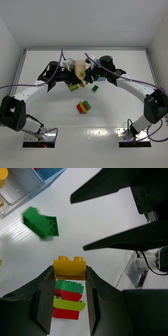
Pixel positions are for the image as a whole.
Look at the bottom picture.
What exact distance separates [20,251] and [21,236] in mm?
31

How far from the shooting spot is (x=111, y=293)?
0.250ft

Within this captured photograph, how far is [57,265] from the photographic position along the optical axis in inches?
5.25

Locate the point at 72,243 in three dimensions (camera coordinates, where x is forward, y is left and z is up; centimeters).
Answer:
(37.0, 3.1, 2.3)

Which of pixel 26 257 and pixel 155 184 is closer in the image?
pixel 155 184

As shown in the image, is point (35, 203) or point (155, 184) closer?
point (155, 184)

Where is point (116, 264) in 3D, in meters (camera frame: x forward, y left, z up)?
(0.483, -0.111, -0.044)

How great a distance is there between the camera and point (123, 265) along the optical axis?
0.513 m

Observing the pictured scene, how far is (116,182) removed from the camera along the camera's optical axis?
0.144 m

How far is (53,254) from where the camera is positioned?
1.072 ft

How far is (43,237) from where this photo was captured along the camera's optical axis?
0.316 m

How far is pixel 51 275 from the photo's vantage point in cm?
12.0

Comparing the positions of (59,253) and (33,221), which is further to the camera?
(59,253)

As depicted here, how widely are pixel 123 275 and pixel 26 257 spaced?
346 millimetres

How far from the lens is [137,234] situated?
121 millimetres

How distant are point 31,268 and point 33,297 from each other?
0.234 m

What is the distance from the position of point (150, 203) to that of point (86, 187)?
7.1cm
